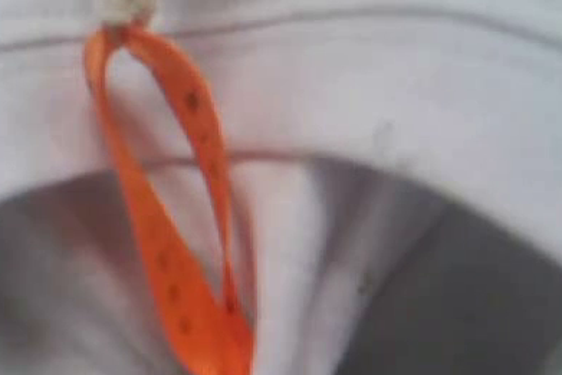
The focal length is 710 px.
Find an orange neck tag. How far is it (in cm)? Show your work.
Location: (210, 335)
Edges: (134, 231), (229, 202)
Span in the image = sqrt((229 - 134)^2 + (231 - 202)^2) = 99 px
True span ≈ 1.5 cm
Distance = focal length * true span / span in the image = 710 * 1.5 / 99 = 10.8 cm
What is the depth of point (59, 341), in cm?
11.8
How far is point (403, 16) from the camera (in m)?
0.100
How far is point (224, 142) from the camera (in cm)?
10.6
